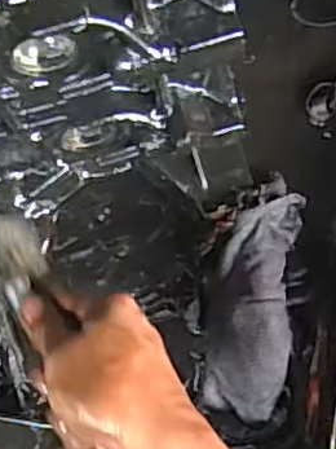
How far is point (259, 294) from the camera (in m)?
0.477
